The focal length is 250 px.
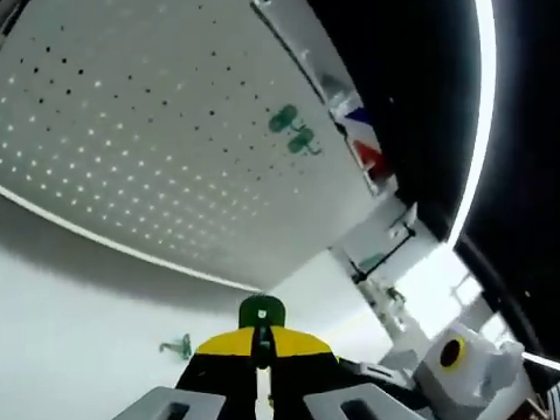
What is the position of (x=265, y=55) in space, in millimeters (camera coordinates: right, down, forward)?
(-13, -178, 248)

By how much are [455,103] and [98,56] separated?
10.452ft

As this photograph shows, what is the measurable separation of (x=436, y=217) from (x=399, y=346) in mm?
2731

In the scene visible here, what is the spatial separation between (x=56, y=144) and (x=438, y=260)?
553.5 cm

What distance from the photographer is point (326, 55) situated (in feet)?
9.15

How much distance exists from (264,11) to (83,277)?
7.642ft

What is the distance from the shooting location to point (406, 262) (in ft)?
14.83

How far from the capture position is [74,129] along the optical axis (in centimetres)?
19.5

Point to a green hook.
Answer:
(262, 312)

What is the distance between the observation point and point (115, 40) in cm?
16.2

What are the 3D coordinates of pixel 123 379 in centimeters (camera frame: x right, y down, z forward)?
(-17.4, 19.6, 19.2)

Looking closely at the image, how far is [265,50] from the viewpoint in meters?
0.24

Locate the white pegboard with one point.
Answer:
(150, 137)

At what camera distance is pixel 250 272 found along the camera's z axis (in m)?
0.54

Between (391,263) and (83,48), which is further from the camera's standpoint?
(391,263)

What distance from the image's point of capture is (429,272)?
4.26 metres

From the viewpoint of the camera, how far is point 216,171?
329 millimetres

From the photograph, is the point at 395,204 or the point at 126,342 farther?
the point at 395,204

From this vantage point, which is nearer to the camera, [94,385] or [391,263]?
[94,385]

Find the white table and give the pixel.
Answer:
(8,323)
